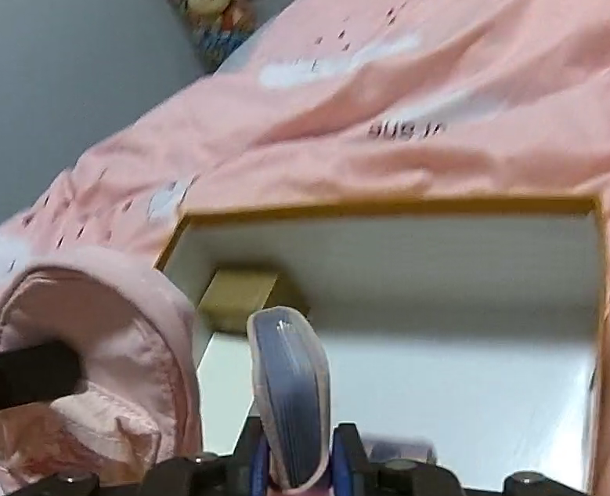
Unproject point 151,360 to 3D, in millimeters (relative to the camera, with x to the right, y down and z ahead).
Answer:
(-47, 34, 176)

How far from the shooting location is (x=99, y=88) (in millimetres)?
1816

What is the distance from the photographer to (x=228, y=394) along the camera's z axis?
42.1cm

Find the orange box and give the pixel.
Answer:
(599, 269)

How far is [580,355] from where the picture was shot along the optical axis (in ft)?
1.19

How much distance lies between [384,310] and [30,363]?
31.9cm

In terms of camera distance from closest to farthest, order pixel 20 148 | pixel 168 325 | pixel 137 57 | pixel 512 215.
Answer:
pixel 168 325, pixel 512 215, pixel 20 148, pixel 137 57

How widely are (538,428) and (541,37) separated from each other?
0.42 metres

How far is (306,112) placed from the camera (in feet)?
2.13

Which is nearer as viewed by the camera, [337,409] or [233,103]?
[337,409]

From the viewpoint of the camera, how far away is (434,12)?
2.330 ft

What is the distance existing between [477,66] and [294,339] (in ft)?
1.81

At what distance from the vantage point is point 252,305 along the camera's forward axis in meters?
0.43

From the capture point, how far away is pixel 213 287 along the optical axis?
45.7 cm

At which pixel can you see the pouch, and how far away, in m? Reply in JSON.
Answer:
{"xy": [94, 363], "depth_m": 0.183}

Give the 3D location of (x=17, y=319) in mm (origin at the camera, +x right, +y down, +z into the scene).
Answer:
(-98, 23, 183)

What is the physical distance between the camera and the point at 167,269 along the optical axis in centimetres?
42.4

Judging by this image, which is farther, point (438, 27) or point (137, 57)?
point (137, 57)

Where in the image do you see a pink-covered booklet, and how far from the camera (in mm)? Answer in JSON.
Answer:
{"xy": [294, 387], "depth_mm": 121}
